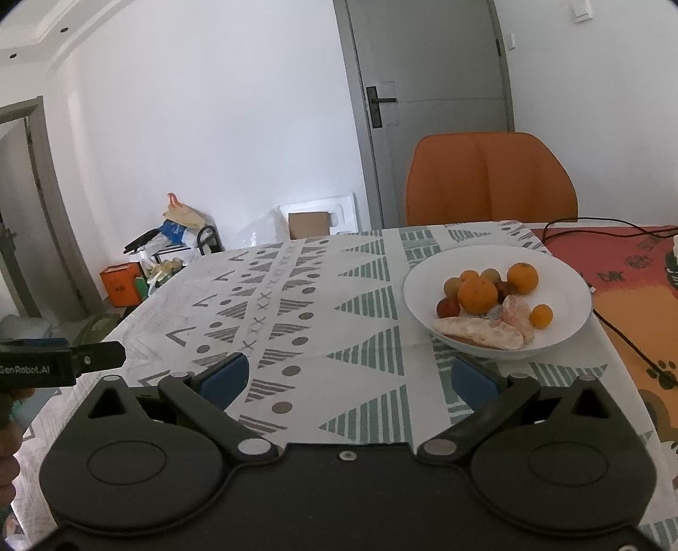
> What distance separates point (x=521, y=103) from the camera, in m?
Around 1.278 m.
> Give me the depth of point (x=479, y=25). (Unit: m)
Around 1.208 m.
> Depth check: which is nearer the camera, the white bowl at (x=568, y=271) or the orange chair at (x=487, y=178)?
The white bowl.
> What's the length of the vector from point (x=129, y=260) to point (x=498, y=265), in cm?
Around 259.9 cm.
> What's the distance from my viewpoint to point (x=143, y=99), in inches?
Around 62.0 in.
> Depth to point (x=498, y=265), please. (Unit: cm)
Around 37.3 cm.
